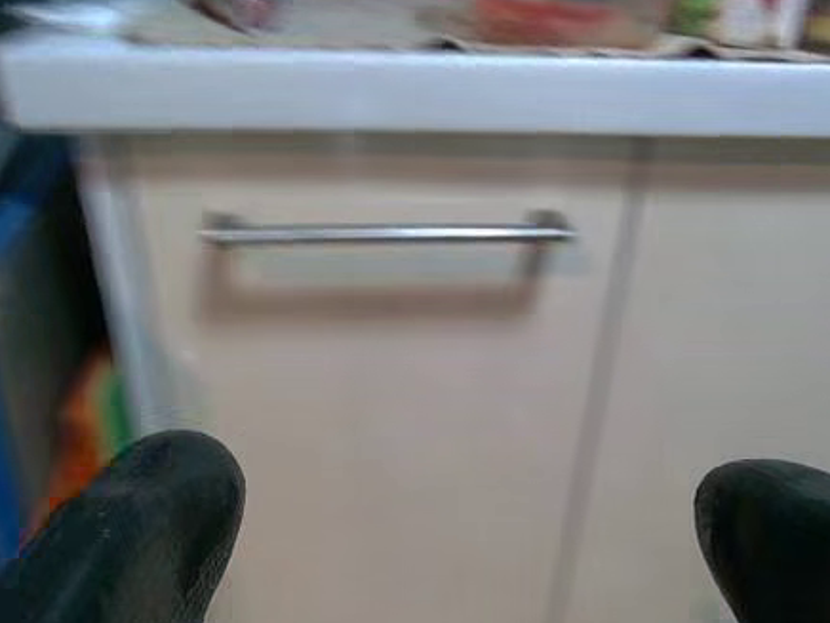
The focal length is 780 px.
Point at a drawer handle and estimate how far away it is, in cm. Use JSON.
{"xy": [549, 225], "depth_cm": 45.0}
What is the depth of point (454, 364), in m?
0.498
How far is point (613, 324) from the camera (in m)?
0.496
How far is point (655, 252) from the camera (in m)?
0.470
